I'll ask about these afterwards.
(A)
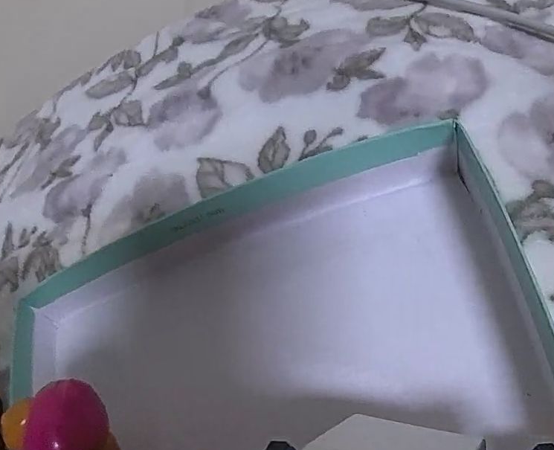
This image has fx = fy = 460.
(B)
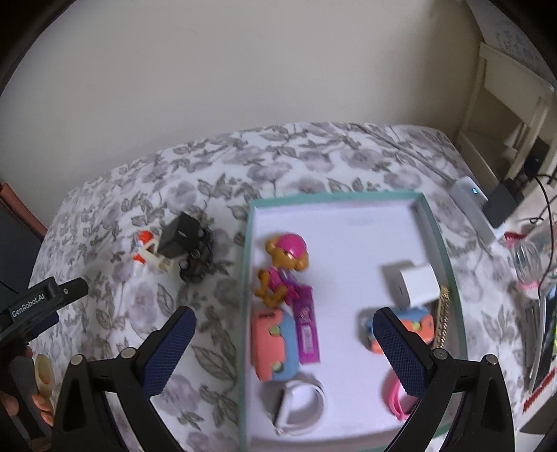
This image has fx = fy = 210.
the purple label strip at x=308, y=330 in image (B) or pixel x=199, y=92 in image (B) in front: the purple label strip at x=308, y=330 in image (B)
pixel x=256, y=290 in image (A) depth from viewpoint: 19.1 centimeters
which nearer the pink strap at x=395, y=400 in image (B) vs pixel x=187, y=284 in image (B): the pink strap at x=395, y=400 in image (B)
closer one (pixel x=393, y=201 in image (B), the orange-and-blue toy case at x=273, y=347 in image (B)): the orange-and-blue toy case at x=273, y=347 in image (B)
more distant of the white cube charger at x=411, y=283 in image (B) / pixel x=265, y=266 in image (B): pixel x=265, y=266 in image (B)
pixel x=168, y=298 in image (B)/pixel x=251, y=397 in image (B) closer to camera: pixel x=251, y=397 in image (B)
